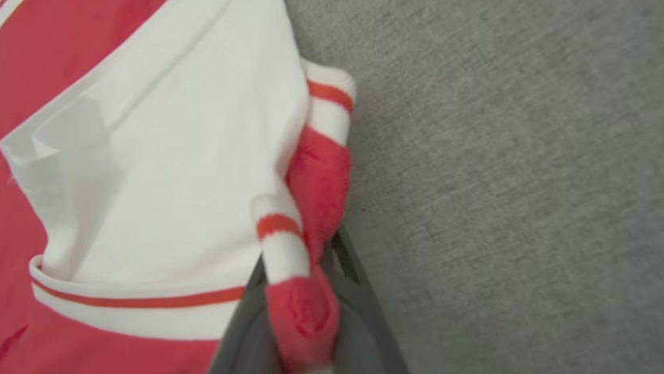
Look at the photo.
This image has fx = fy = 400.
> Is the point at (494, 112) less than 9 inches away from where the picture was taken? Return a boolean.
true
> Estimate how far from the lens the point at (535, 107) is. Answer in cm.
Along the camera's viewing axis, the point at (535, 107) is 9.6 centimeters out.
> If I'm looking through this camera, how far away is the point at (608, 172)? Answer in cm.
Along the camera's viewing axis, the point at (608, 172) is 9.0 centimeters out.
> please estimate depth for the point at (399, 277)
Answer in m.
The distance between the lens and the point at (399, 277) is 0.107 meters.
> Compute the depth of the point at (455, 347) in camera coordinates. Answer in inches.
The point at (455, 347) is at a depth of 4.0 inches.
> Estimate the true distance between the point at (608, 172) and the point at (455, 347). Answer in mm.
The point at (608, 172) and the point at (455, 347) are 53 millimeters apart.
